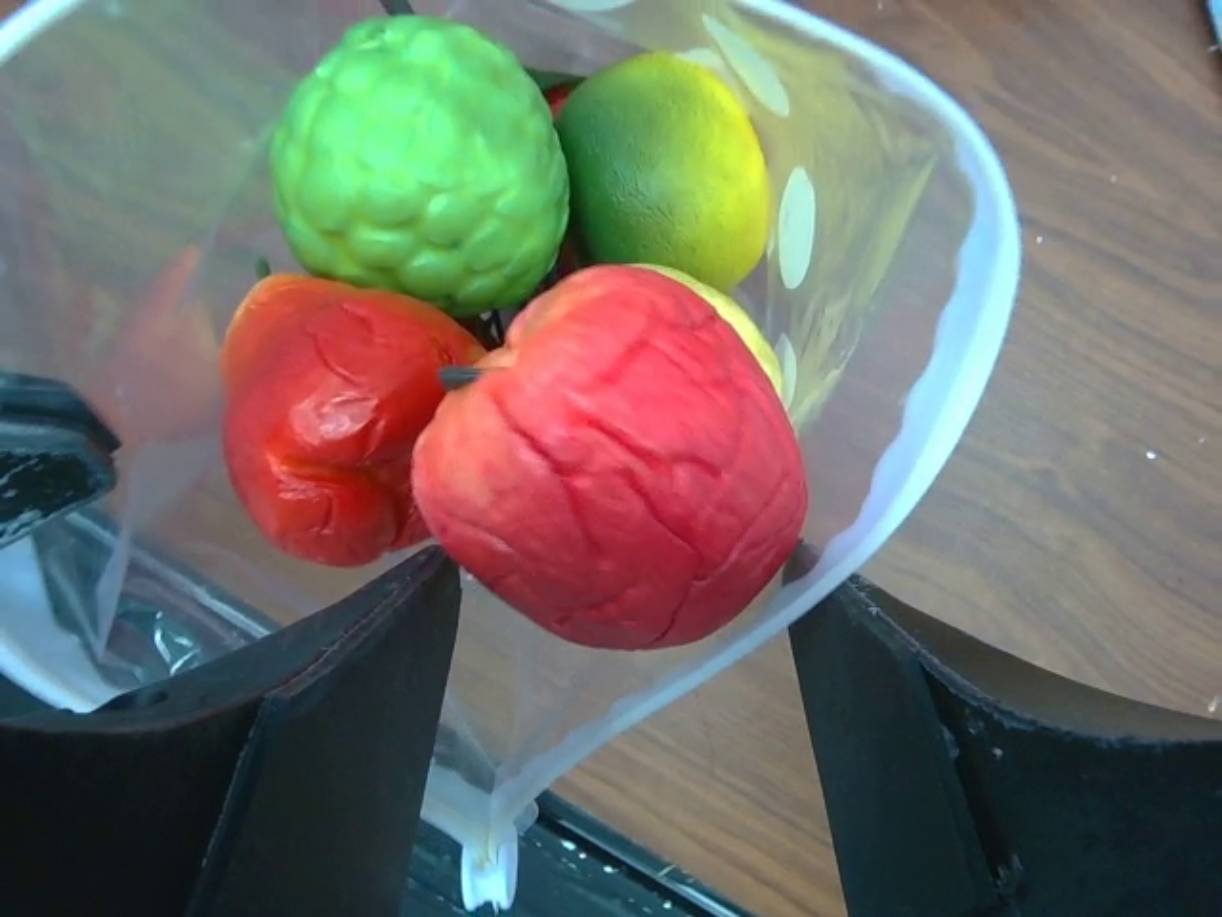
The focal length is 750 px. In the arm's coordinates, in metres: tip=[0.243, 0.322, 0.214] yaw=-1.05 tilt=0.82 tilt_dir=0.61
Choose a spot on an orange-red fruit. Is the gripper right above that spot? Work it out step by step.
Orange-red fruit: at (613, 478)
Going straight down, the gripper lands at: (619, 560)
Error right in the picture ~ 0.004 m
Error up in the picture ~ 0.019 m
Picture right, in the arm's axes = (cos(yaw), sin(yaw)) = (cos(-1.05), sin(-1.05)) = (0.498, -0.867)
Picture up, in the arm's axes = (-sin(yaw), cos(yaw)) = (0.867, 0.498)
Move = error right * picture right + error up * picture up = 0.004 * (0.498, -0.867) + 0.019 * (0.867, 0.498) = (0.018, 0.006) m
New position = tip + move = (0.243, 0.322) + (0.018, 0.006) = (0.261, 0.328) m
Distance to move = sqrt(0.018**2 + 0.006**2) = 0.019 m
Lined up (within 0.02 m)? 0.019 < 0.02, so yes
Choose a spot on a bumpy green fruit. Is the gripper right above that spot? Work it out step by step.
Bumpy green fruit: at (422, 176)
Going straight down, the gripper lands at: (619, 560)
Error right in the picture ~ -0.045 m
Error up in the picture ~ 0.082 m
Picture right, in the arm's axes = (cos(yaw), sin(yaw)) = (cos(-1.05), sin(-1.05)) = (0.498, -0.867)
Picture up, in the arm's axes = (-sin(yaw), cos(yaw)) = (0.867, 0.498)
Move = error right * picture right + error up * picture up = -0.045 * (0.498, -0.867) + 0.082 * (0.867, 0.498) = (0.049, 0.080) m
New position = tip + move = (0.243, 0.322) + (0.049, 0.080) = (0.292, 0.402) m
Distance to move = sqrt(0.049**2 + 0.080**2) = 0.094 m
Lined up (within 0.02 m)? 0.094 >= 0.02, so no
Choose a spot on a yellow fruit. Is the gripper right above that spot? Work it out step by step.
Yellow fruit: at (669, 170)
Going straight down, the gripper lands at: (619, 560)
Error right in the picture ~ 0.008 m
Error up in the picture ~ 0.092 m
Picture right, in the arm's axes = (cos(yaw), sin(yaw)) = (cos(-1.05), sin(-1.05)) = (0.498, -0.867)
Picture up, in the arm's axes = (-sin(yaw), cos(yaw)) = (0.867, 0.498)
Move = error right * picture right + error up * picture up = 0.008 * (0.498, -0.867) + 0.092 * (0.867, 0.498) = (0.084, 0.039) m
New position = tip + move = (0.243, 0.322) + (0.084, 0.039) = (0.327, 0.361) m
Distance to move = sqrt(0.084**2 + 0.039**2) = 0.093 m
Lined up (within 0.02 m)? 0.093 >= 0.02, so no
